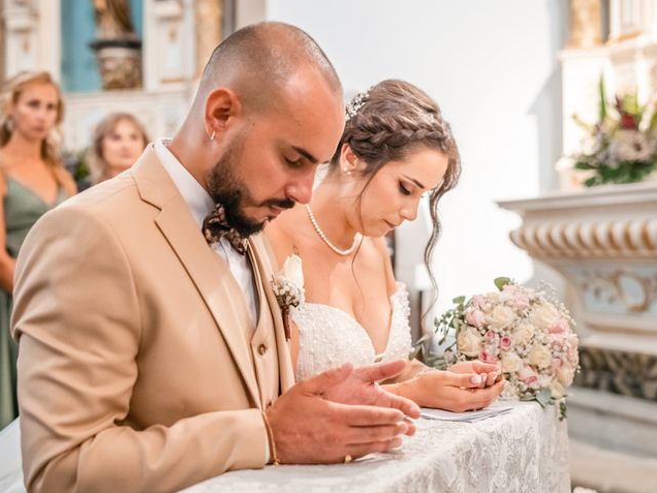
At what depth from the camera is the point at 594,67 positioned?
507 centimetres

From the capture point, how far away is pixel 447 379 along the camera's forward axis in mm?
1998

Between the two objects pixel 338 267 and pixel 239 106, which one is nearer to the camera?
pixel 239 106

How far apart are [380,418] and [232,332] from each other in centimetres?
31

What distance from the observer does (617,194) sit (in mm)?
4183

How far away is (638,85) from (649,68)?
0.11 meters

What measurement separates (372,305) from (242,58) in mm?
1269

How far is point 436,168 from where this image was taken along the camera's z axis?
2353mm

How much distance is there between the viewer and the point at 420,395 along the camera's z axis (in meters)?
2.03

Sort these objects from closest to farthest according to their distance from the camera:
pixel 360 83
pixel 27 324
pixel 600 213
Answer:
pixel 27 324
pixel 600 213
pixel 360 83

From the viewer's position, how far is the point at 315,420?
4.55 ft

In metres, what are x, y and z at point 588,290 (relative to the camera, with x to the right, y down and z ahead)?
(1.55, 0.27, 4.74)

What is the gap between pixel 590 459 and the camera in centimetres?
416

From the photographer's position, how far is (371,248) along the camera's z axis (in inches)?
107

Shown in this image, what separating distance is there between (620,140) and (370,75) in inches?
78.9

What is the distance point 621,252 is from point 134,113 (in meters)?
5.20

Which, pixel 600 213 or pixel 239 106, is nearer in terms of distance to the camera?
pixel 239 106

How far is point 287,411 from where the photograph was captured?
1.39m

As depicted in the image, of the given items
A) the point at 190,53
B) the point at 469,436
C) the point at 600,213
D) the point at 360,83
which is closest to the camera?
the point at 469,436

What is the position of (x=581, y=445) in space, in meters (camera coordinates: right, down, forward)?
(1.41, 1.11, 4.43)

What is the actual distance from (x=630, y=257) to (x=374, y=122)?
2.46 meters

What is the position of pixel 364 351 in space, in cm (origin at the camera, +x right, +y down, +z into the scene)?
(11, 32, 240)

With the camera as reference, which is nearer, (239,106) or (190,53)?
(239,106)
